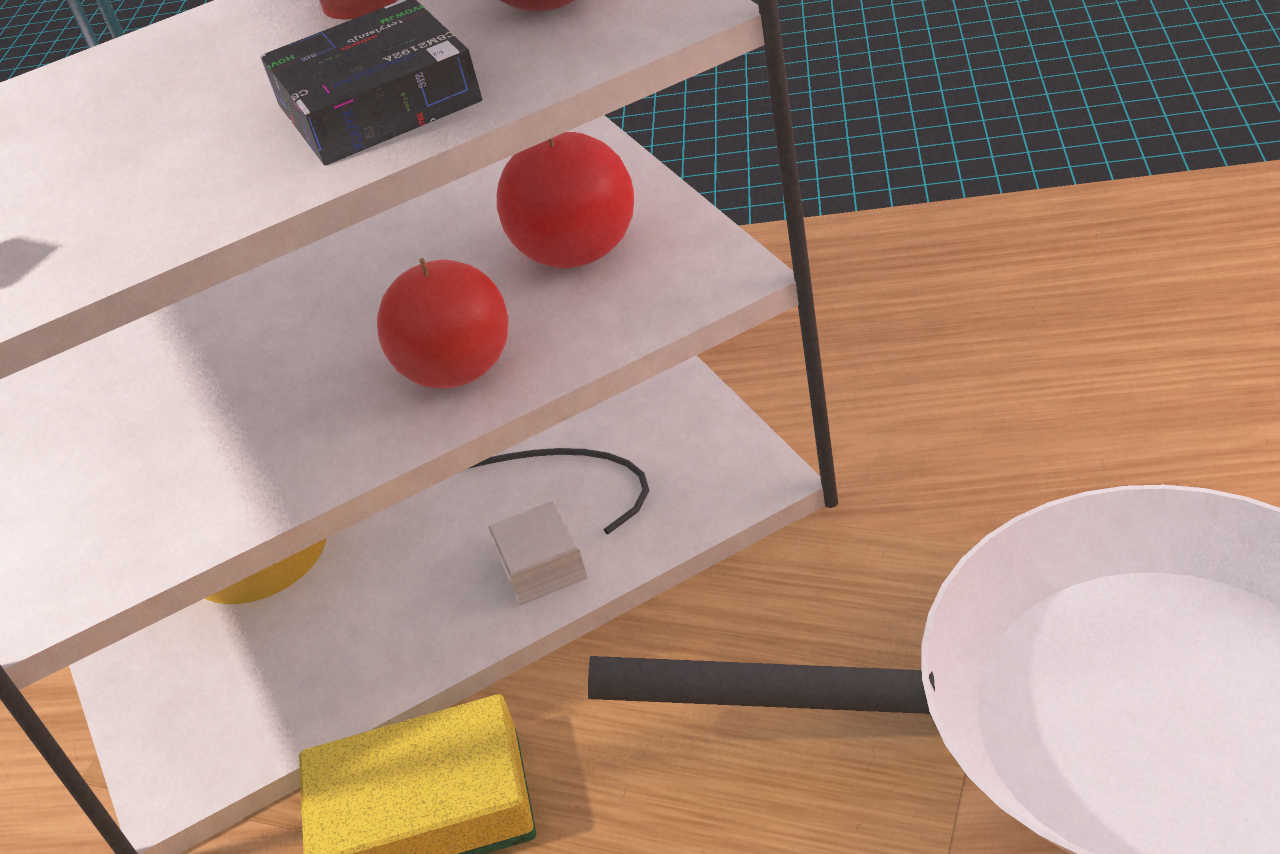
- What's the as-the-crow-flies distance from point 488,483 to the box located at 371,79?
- 353 millimeters
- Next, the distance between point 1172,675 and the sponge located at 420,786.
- 389 millimeters
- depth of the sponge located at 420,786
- 758 millimeters
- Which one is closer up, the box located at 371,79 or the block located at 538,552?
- the box
